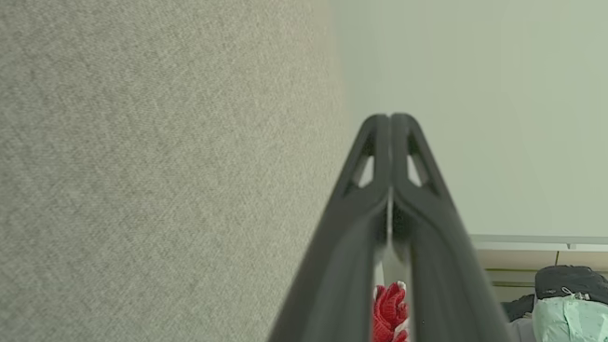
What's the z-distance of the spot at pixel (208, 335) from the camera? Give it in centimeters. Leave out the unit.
24.0
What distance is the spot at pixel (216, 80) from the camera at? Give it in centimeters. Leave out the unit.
22.4
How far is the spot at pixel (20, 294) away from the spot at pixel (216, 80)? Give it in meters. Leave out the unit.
0.114
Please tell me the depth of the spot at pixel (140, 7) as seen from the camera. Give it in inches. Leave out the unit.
7.0
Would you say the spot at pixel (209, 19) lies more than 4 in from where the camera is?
Yes.
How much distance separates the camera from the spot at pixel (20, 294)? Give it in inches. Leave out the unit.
6.1
